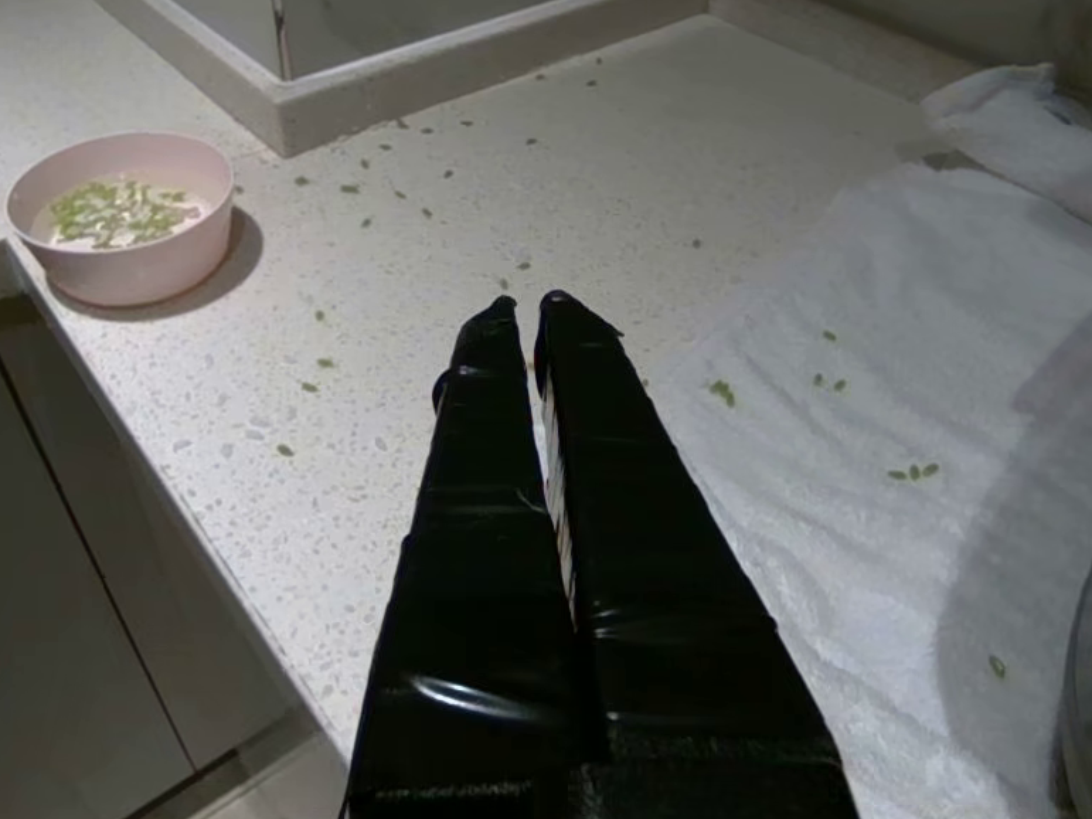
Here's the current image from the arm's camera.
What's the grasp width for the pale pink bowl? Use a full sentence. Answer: The pale pink bowl measures 12.0 centimeters across.
